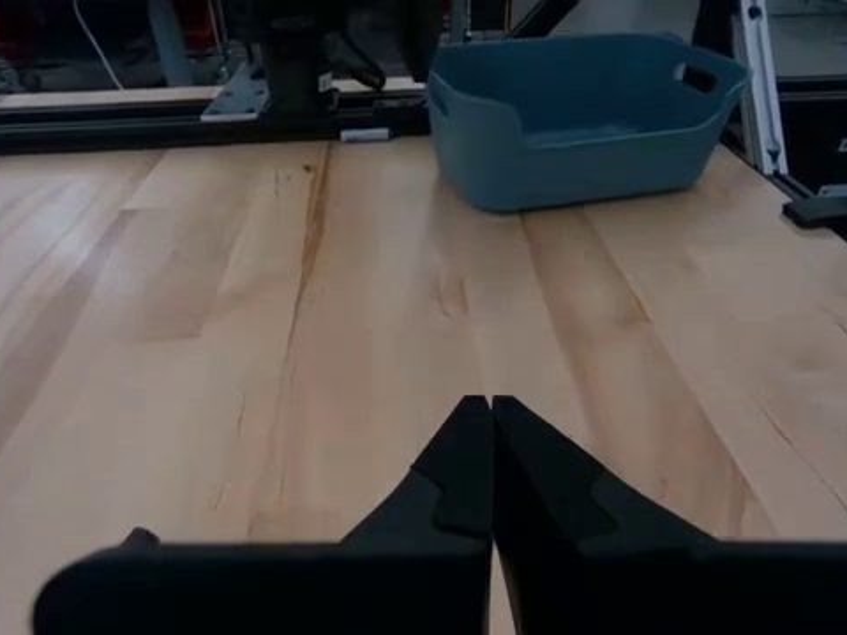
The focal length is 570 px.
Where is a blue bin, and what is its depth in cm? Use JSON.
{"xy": [579, 113], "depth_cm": 45.7}
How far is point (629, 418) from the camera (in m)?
0.242
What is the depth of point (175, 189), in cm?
42.9
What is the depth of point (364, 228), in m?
0.375
